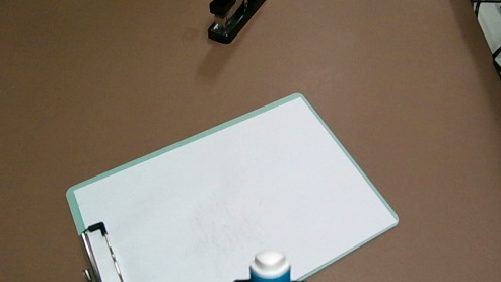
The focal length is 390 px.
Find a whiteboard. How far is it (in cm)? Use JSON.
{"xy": [268, 180], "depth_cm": 45.8}
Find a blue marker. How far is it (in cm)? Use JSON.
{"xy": [270, 268], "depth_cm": 15.1}
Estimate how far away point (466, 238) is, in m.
0.428
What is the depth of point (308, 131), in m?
0.500
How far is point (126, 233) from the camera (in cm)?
41.5
